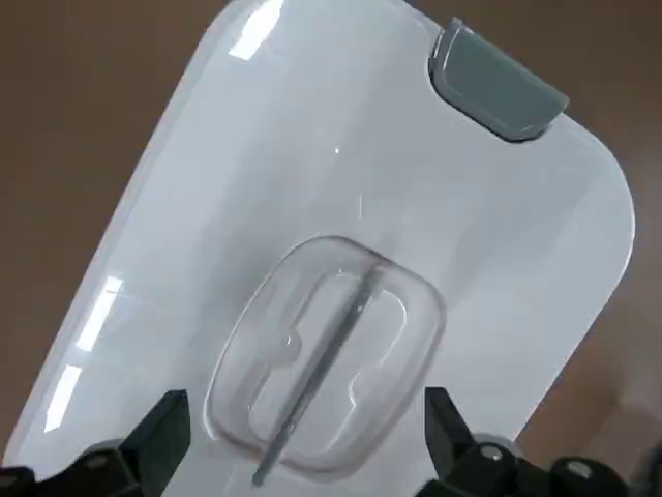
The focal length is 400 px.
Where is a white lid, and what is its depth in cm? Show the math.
Position in the image: (486, 238)
Edge pixels: (124, 193), (540, 401)
Apparent size = √((540 - 124)² + (401 - 193)²) = 465 px
True size ≈ 23.0 cm
Distance from the camera = focal length × true size / apparent size = 400 × 23.0 / 465 = 19.8 cm
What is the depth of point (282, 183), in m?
0.175
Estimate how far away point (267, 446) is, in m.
0.202
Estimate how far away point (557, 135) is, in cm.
18.4
